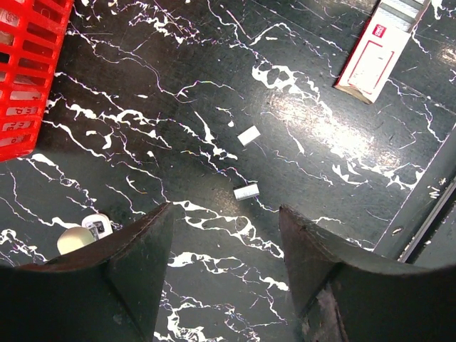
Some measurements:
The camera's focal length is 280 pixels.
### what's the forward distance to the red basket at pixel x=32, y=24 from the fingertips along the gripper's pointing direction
158 millimetres

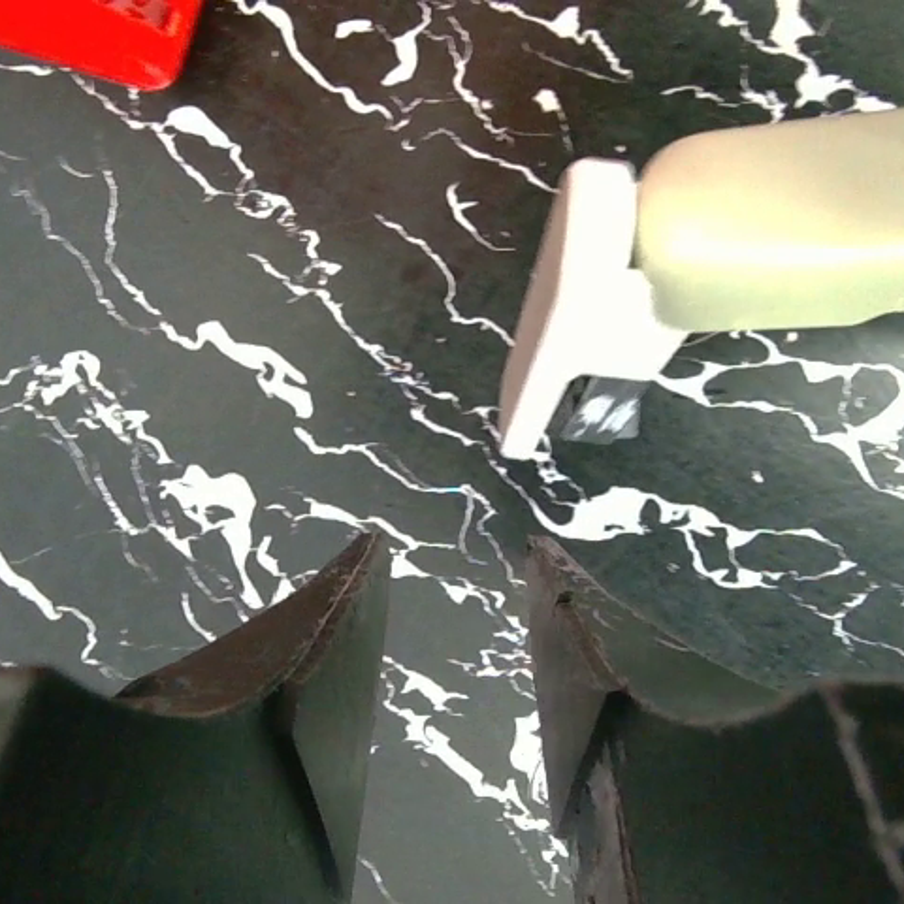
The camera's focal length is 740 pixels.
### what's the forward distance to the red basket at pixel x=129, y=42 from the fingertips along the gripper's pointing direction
149 millimetres

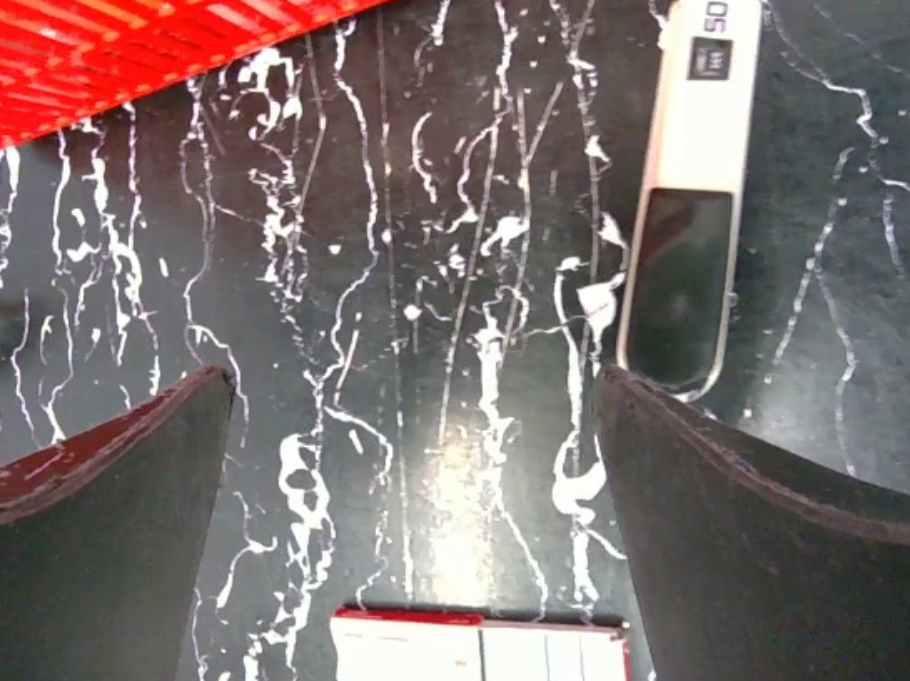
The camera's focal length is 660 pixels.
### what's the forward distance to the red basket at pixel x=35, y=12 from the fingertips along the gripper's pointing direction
156 millimetres

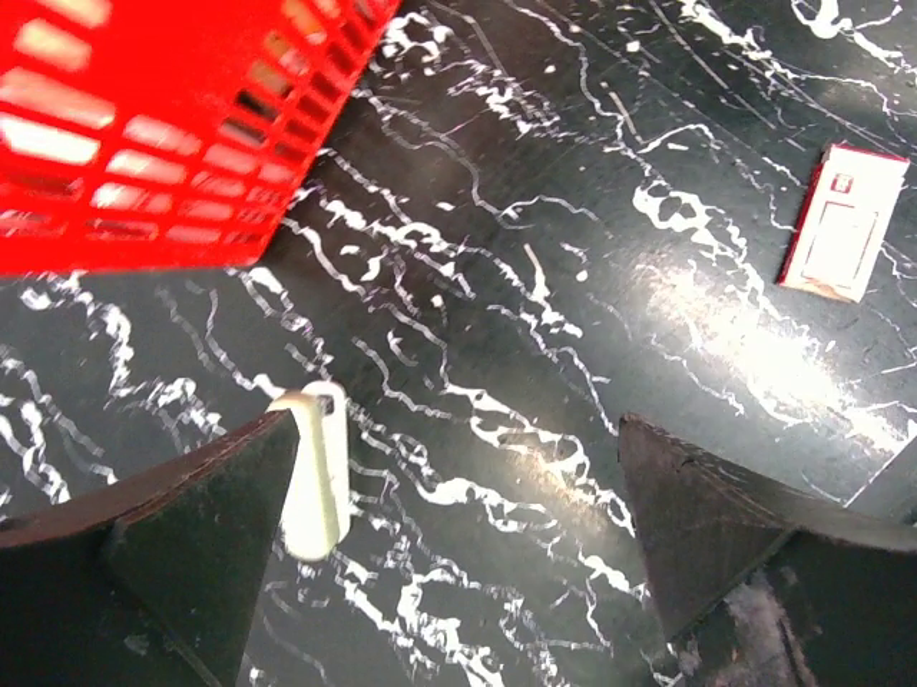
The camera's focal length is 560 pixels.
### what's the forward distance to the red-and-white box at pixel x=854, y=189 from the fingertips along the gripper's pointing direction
174 millimetres

